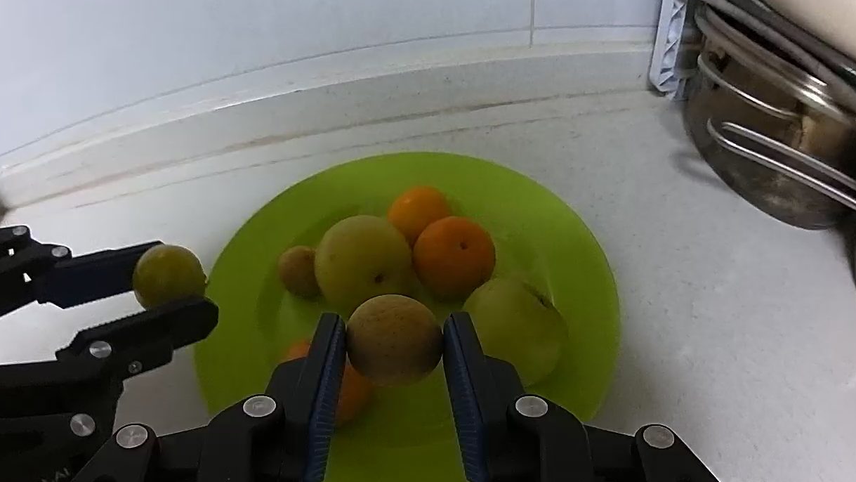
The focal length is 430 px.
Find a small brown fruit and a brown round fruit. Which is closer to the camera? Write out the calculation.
Small brown fruit: at (298, 271), depth ≈ 22.4 cm
Brown round fruit: at (393, 340), depth ≈ 11.4 cm
Compare the depths: 11.4 < 22.4
Closer to the camera: brown round fruit
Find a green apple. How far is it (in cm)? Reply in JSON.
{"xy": [518, 327], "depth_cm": 16.1}
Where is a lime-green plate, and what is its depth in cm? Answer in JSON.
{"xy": [569, 216], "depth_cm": 23.5}
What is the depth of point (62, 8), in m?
0.253
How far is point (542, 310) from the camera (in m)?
0.162
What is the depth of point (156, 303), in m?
0.135
